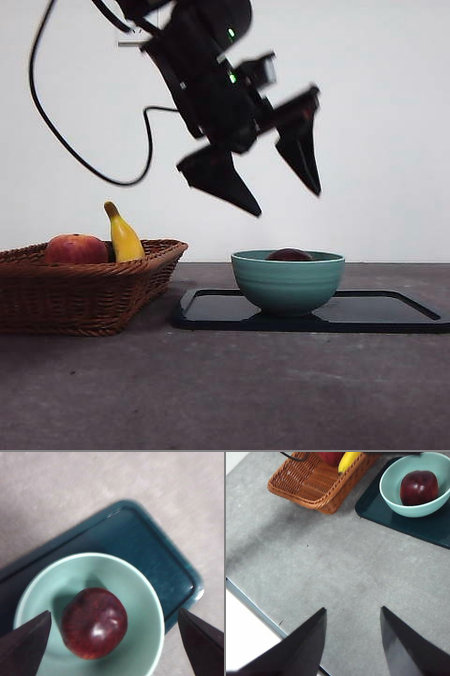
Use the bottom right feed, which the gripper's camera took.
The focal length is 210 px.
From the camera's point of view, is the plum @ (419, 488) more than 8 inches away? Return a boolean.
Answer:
true
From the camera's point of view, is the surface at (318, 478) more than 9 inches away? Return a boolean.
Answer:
true
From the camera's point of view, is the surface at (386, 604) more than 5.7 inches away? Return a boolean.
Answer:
true
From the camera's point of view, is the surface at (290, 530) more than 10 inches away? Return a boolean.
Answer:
true
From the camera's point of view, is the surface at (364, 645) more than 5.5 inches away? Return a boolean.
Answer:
true
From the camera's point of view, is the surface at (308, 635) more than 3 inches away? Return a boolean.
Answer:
true
